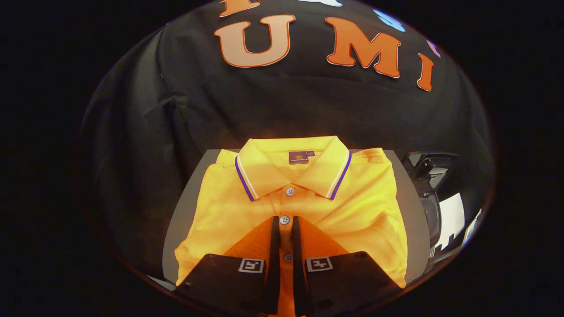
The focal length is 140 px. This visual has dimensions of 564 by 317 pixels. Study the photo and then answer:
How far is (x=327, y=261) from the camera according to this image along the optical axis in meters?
0.061

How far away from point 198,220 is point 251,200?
0.267ft

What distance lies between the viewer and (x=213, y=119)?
2.099 feet

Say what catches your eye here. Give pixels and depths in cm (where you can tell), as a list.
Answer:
- dark machine (434, 193)
- grey table (187, 206): 16.7 cm
- folded yellow shirt (308, 206): 15.0 cm

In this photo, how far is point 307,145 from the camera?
0.225m

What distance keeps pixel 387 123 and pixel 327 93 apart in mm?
403

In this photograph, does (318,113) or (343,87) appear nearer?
(343,87)

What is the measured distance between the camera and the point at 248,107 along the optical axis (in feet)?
1.977

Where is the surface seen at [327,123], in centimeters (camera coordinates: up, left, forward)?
(21.3, -20.0, 64.5)

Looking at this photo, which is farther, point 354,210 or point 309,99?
point 309,99

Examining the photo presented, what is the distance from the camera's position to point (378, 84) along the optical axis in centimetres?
44.6

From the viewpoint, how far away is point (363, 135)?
2.258 ft

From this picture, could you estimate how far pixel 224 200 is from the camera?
0.545 feet

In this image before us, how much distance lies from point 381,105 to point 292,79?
0.454 m

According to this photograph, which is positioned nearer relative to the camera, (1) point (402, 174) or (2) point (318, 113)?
(1) point (402, 174)

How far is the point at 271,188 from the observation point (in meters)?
0.171

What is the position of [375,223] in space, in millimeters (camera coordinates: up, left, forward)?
(-81, -101, 120)

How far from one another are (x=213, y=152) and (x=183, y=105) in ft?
1.683
